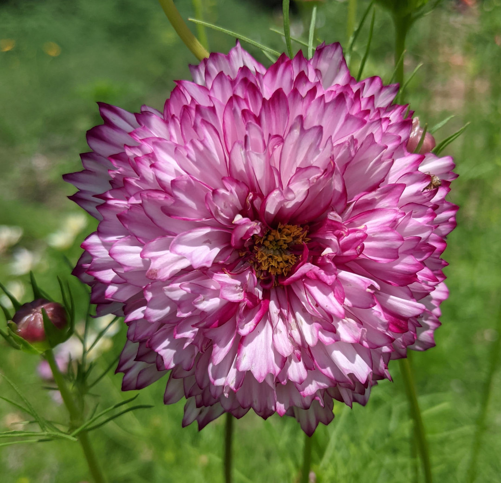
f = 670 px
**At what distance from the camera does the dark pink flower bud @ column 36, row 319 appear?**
0.136m

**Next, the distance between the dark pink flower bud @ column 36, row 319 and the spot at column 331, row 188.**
0.065m

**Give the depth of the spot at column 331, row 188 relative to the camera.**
0.124m

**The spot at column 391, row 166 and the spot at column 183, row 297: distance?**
0.045m

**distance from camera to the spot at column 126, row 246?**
0.125m

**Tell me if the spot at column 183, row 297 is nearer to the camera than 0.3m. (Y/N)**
Y

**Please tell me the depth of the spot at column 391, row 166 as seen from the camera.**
0.123m

